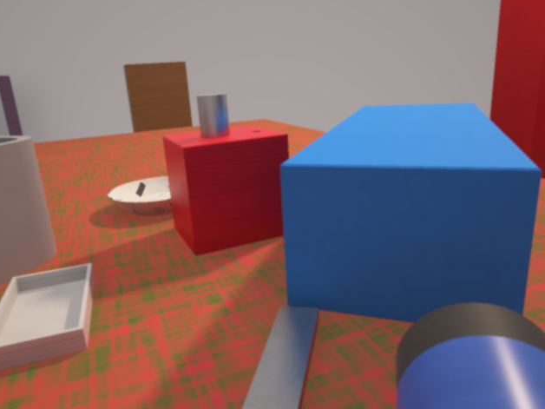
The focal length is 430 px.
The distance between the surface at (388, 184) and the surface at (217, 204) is 0.12m.
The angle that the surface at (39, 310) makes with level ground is 0 degrees.
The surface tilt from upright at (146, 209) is 44 degrees.
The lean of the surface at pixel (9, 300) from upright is 3 degrees.
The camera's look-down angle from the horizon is 18 degrees.
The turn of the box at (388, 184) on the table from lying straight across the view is 71 degrees.
